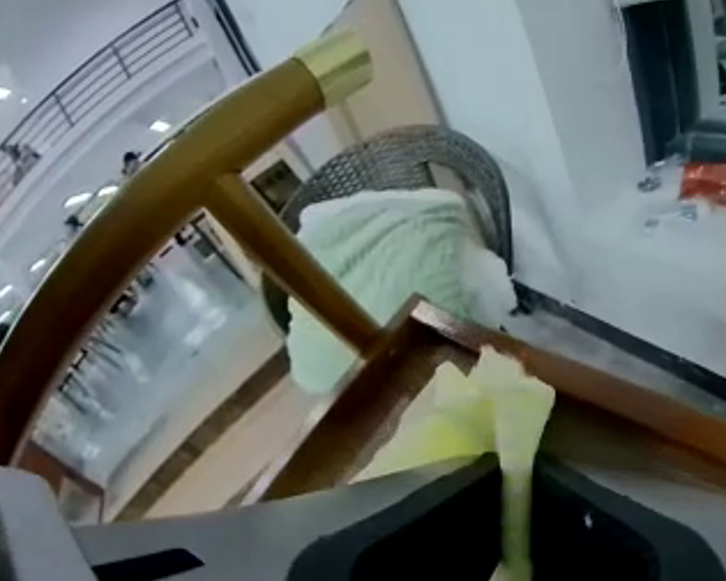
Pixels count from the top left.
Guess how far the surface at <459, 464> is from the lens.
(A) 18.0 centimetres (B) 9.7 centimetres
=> (B)
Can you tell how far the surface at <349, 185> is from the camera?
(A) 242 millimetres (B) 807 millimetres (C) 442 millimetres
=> (B)
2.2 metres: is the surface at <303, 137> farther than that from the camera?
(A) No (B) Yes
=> (A)
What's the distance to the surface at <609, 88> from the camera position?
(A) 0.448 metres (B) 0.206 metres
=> (A)
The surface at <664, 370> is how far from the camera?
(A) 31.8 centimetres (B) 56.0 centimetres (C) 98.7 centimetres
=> (B)
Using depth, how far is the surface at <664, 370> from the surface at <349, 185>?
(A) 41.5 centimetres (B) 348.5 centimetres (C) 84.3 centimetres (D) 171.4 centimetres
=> (C)
